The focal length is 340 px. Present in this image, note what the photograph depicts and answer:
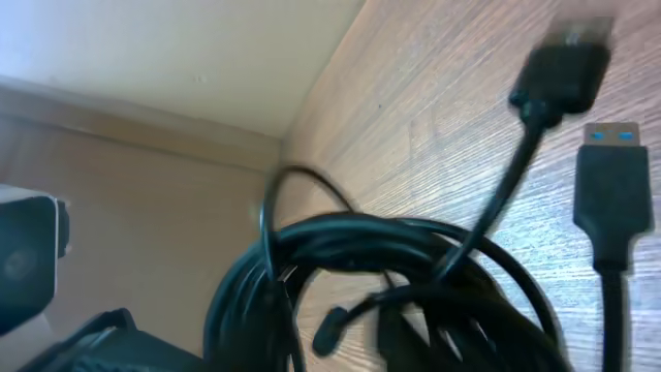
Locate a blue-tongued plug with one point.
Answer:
(611, 176)

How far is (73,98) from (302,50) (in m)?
0.604

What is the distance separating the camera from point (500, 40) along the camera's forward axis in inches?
9.85

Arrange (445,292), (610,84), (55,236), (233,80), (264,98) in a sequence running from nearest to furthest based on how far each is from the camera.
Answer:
(445,292) → (55,236) → (610,84) → (233,80) → (264,98)

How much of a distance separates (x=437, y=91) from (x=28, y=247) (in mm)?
306

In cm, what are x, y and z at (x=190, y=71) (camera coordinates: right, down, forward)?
(-29.6, -24.6, 72.2)

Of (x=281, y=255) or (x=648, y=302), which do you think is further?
(x=648, y=302)

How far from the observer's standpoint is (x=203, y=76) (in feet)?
2.419

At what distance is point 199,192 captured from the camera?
2.830 feet

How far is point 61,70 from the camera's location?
743 mm

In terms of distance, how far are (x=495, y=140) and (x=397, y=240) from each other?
0.180m

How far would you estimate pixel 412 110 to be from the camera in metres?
0.346

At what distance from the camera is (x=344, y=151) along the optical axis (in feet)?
1.641

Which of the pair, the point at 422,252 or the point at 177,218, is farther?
the point at 177,218

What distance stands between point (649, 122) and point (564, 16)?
9.0 centimetres

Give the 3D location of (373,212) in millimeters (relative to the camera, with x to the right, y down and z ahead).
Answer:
(53, 31, 384)

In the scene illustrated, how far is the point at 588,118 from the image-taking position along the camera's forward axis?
0.592 ft

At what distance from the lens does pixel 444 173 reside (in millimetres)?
281
